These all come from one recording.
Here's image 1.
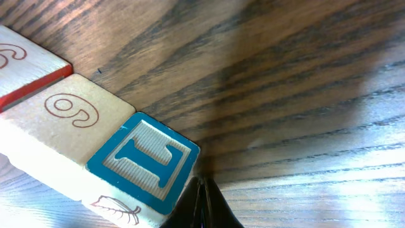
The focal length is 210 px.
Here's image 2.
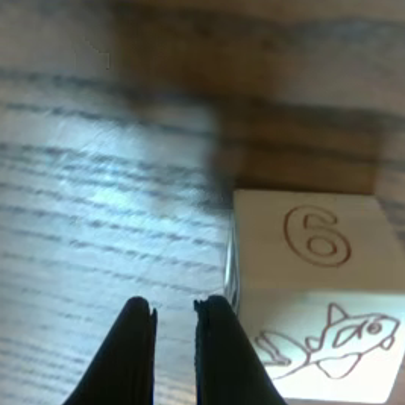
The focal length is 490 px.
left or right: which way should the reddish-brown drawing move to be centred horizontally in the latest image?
left

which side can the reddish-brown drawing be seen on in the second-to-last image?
left

